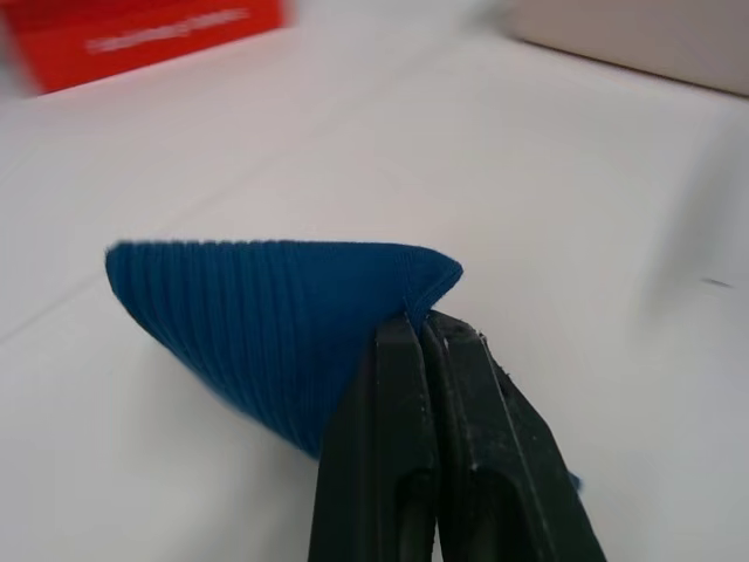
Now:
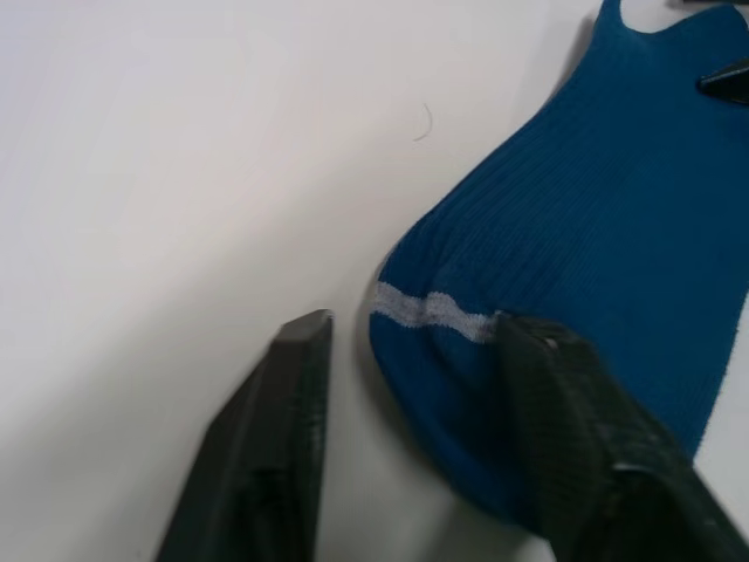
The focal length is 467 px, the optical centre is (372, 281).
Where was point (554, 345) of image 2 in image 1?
on the gripper
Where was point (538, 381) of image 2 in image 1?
on the gripper
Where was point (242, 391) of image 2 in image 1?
on the gripper
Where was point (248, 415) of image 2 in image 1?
on the gripper
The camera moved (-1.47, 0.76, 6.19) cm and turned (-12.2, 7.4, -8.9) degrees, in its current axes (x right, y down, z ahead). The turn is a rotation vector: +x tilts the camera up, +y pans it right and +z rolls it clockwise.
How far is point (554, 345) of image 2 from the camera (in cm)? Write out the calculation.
Same point in image 1: it moves with the camera, so can't triangulate
Estimated depth ≈ 7.3 cm
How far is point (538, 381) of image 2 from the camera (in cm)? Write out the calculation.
Same point in image 1: it moves with the camera, so can't triangulate
Estimated depth ≈ 7.2 cm
